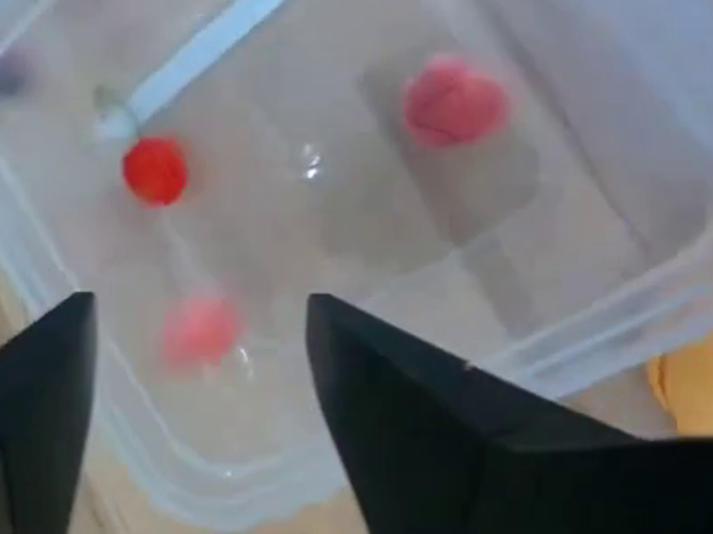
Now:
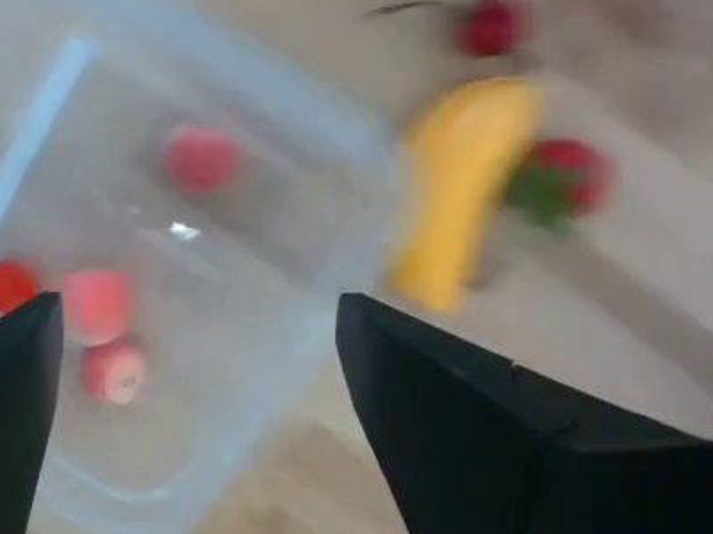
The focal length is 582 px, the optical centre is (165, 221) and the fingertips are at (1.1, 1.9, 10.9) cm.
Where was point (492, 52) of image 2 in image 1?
out of view
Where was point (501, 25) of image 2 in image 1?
out of view
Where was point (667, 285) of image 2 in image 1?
out of view
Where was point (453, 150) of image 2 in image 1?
out of view
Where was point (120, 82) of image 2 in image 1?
out of view
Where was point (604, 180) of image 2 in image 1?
out of view
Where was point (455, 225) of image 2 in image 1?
out of view
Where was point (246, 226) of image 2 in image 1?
[465, 212]
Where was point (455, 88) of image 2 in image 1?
out of view
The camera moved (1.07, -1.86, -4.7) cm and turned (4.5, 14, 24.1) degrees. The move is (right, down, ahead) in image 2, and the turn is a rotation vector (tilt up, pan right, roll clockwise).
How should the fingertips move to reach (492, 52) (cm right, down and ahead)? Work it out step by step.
Match in image 1: out of view, so can't triangulate
Depth by eye ≈ 22.5 cm
Right of the camera ≈ 12.8 cm
Down from the camera ≈ -6.6 cm
From the fingertips = (right, down, depth) - fingertips = (12.8, -6.6, 22.5) - (1.1, 1.9, 10.9) = (11.7, -8.5, 11.6) cm
Between the fingers? no
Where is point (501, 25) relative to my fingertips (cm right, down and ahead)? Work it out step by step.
Match in image 1: out of view, so can't triangulate
Depth by eye ≈ 21.7 cm
Right of the camera ≈ 12.7 cm
Down from the camera ≈ -7.4 cm
From the fingertips = (right, down, depth) - fingertips = (12.7, -7.4, 21.7) - (1.1, 1.9, 10.9) = (11.6, -9.3, 10.8) cm
Between the fingers? no
